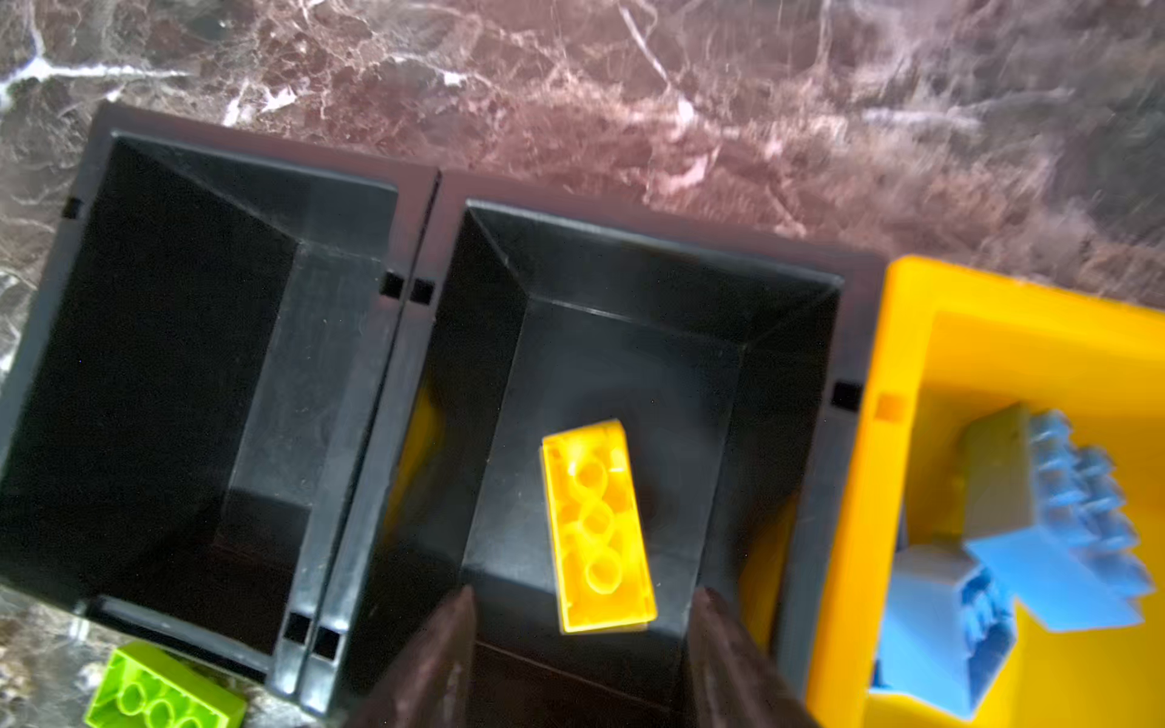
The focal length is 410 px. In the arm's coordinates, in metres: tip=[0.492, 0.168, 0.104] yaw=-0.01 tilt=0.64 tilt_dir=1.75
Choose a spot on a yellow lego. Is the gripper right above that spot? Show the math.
Yellow lego: pixel (596, 534)
Spot straight below the gripper: (590, 562)
Error right in the picture ~ 0.002 m
Error up in the picture ~ 0.009 m
Picture right, in the arm's axes = (cos(yaw), sin(yaw)) = (cos(-0.01), sin(-0.01)) = (1.000, -0.010)
Picture up, in the arm's axes = (-sin(yaw), cos(yaw)) = (0.010, 1.000)
Move = error right * picture right + error up * picture up = 0.002 * (1.000, -0.010) + 0.009 * (0.010, 1.000) = (0.002, 0.009) m
Goal = tip + move = (0.492, 0.168) + (0.002, 0.009) = (0.494, 0.177) m
Length of the move = sqrt(0.002**2 + 0.009**2) = 0.009 m
Lined up (within 0.02 m)? 0.009 < 0.02, so yes
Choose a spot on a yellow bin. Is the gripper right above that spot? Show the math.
Yellow bin: pixel (985, 342)
Spot straight below the gripper: (590, 562)
Error right in the picture ~ 0.108 m
Error up in the picture ~ 0.061 m
Picture right, in the arm's axes = (cos(yaw), sin(yaw)) = (cos(-0.01), sin(-0.01)) = (1.000, -0.010)
Picture up, in the arm's axes = (-sin(yaw), cos(yaw)) = (0.010, 1.000)
Move = error right * picture right + error up * picture up = 0.108 * (1.000, -0.010) + 0.061 * (0.010, 1.000) = (0.109, 0.060) m
Goal = tip + move = (0.492, 0.168) + (0.109, 0.060) = (0.601, 0.228) m
Length of the move = sqrt(0.109**2 + 0.060**2) = 0.124 m
Lined up (within 0.02 m)? 0.124 >= 0.02, so no
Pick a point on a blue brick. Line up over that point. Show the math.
Blue brick: pixel (1050, 532)
Spot straight below the gripper: (590, 562)
Error right in the picture ~ 0.130 m
Error up in the picture ~ 0.013 m
Picture right, in the arm's axes = (cos(yaw), sin(yaw)) = (cos(-0.01), sin(-0.01)) = (1.000, -0.010)
Picture up, in the arm's axes = (-sin(yaw), cos(yaw)) = (0.010, 1.000)
Move = error right * picture right + error up * picture up = 0.130 * (1.000, -0.010) + 0.013 * (0.010, 1.000) = (0.130, 0.012) m
Goal = tip + move = (0.492, 0.168) + (0.130, 0.012) = (0.622, 0.180) m
Length of the move = sqrt(0.130**2 + 0.012**2) = 0.131 m
Lined up already (within 0.02 m)? 0.131 >= 0.02, so no
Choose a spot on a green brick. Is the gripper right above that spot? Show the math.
Green brick: pixel (151, 693)
Spot straight below the gripper: (590, 562)
Error right in the picture ~ -0.202 m
Error up in the picture ~ -0.066 m
Picture right, in the arm's axes = (cos(yaw), sin(yaw)) = (cos(-0.01), sin(-0.01)) = (1.000, -0.010)
Picture up, in the arm's axes = (-sin(yaw), cos(yaw)) = (0.010, 1.000)
Move = error right * picture right + error up * picture up = -0.202 * (1.000, -0.010) + (-0.066) * (0.010, 1.000) = (-0.203, -0.064) m
Goal = tip + move = (0.492, 0.168) + (-0.203, -0.064) = (0.289, 0.104) m
Length of the move = sqrt((-0.203)**2 + (-0.064)**2) = 0.213 m
Lined up (within 0.02 m)? 0.213 >= 0.02, so no
